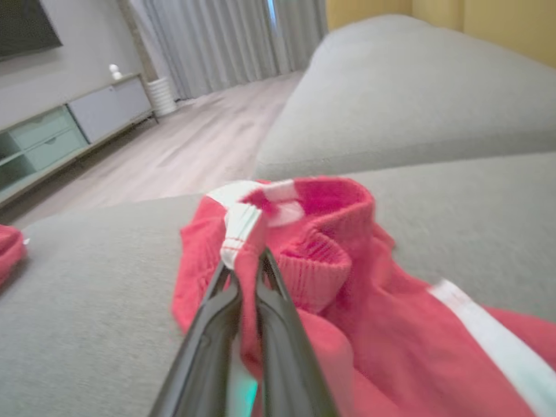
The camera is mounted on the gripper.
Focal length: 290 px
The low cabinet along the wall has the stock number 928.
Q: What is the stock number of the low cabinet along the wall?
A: The low cabinet's stock number is 928.
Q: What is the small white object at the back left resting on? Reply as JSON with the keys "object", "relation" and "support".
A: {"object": "small white object", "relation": "on", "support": "long low cabinet"}
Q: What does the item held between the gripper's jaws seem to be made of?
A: It seems to be made of soft knitted fabric.
Q: In three-dimensional space, how far apart are the point at <493, 202> and the spot seen at <336, 290> (centimeters)? Leave out the unit.
A: 16.9
Q: From where this photo was taken, how far away is the spot seen at <336, 290> (centimeters)? Leave out the unit.
A: 13.9
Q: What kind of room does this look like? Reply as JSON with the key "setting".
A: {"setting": "living room"}
